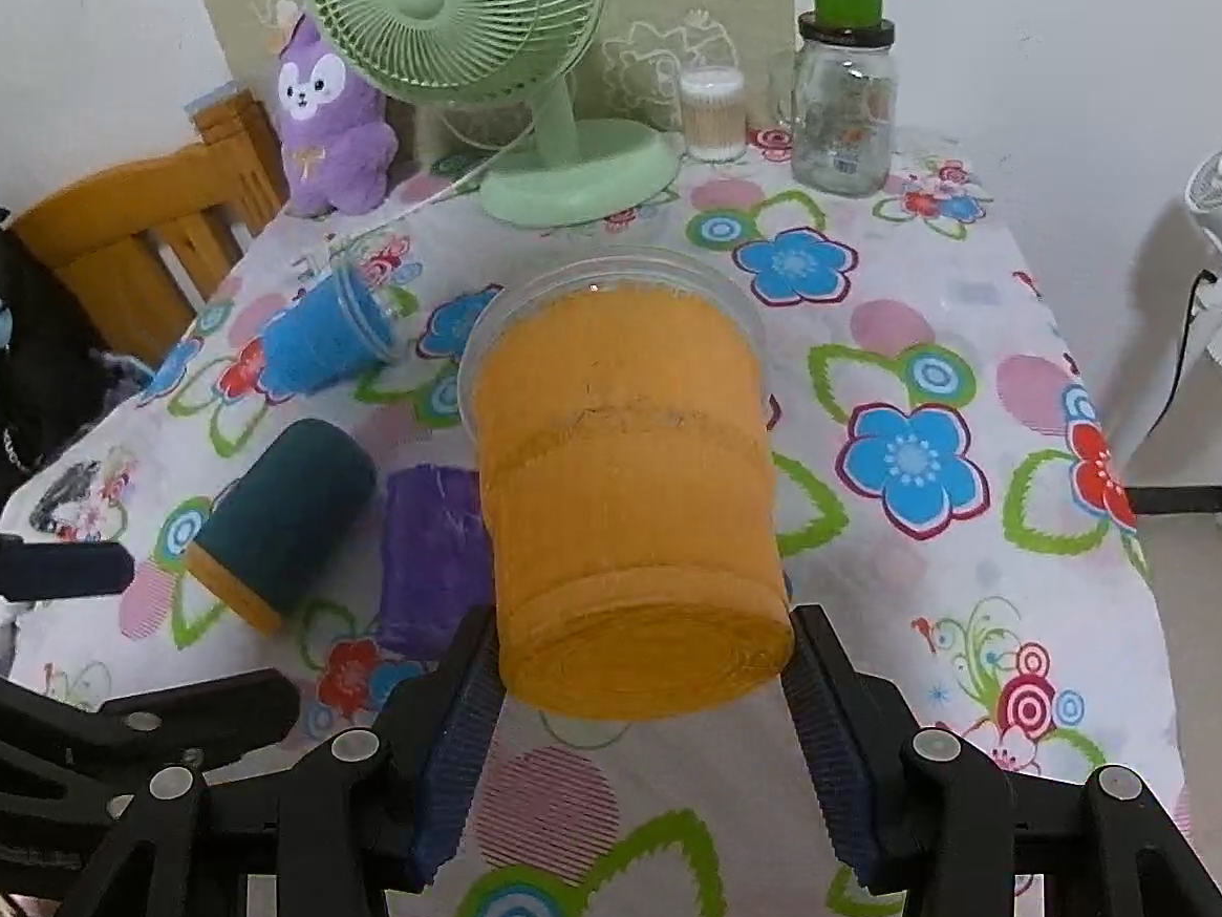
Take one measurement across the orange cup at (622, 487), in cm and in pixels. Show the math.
Actual size ≈ 5.4 cm
Opposite edges: (480, 502), (774, 473)
Size in the image = √((774 - 480)² + (502 - 473)²) = 295 px
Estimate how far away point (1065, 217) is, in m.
0.577
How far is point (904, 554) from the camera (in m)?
0.279
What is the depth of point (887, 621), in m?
0.260
